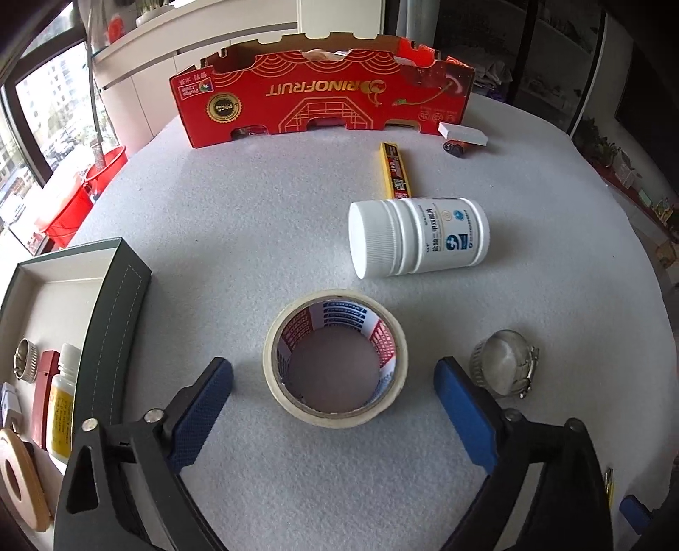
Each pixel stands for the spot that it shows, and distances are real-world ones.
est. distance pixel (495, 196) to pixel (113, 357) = 11.3in
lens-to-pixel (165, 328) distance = 4.8in
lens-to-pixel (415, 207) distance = 4.4in
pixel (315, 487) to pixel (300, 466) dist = 0.5in
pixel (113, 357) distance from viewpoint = 3.8in
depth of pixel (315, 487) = 3.4in
